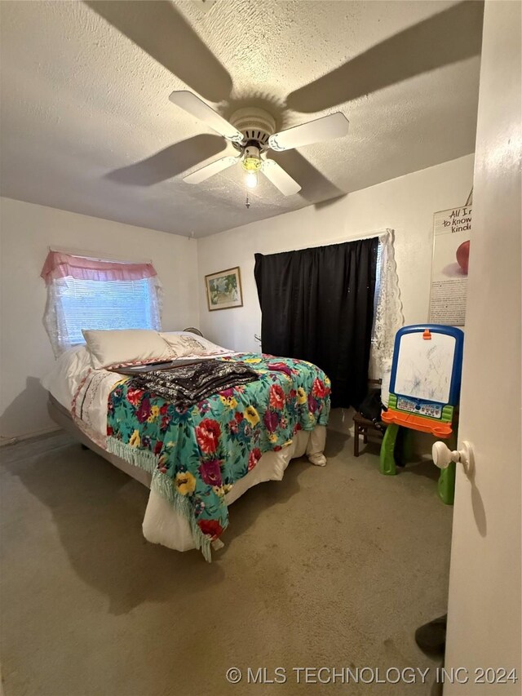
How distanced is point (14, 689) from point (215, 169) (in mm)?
2508

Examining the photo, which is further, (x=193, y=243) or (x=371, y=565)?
(x=193, y=243)

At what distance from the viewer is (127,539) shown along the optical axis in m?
1.55

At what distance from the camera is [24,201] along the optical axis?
104 inches

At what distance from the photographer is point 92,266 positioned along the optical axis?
3.04 metres

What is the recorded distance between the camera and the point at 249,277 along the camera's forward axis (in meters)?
3.50

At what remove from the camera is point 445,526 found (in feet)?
5.31

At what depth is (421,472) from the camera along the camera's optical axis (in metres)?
2.19

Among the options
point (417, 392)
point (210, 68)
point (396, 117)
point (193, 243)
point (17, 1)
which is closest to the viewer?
point (17, 1)

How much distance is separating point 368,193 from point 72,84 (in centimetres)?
223

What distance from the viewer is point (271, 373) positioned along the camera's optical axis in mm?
1989

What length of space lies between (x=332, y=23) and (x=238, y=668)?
2.45m

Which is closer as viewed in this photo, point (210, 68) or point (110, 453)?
point (210, 68)

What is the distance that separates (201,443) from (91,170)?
222 centimetres

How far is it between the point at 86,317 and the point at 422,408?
3366 millimetres

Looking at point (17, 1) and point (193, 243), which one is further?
point (193, 243)

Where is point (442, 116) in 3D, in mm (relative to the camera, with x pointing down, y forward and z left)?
(-1327, 1593, -1040)

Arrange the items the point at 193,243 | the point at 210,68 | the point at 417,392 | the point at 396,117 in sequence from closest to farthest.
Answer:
the point at 210,68, the point at 396,117, the point at 417,392, the point at 193,243

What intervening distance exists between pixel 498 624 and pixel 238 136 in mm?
1971

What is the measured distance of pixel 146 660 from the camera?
1.01m

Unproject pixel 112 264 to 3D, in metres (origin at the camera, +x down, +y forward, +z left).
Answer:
(-0.96, 3.20, 1.71)

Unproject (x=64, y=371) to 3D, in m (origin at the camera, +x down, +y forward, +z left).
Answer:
(0.20, 2.36, 1.66)

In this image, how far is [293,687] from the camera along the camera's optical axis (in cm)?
95
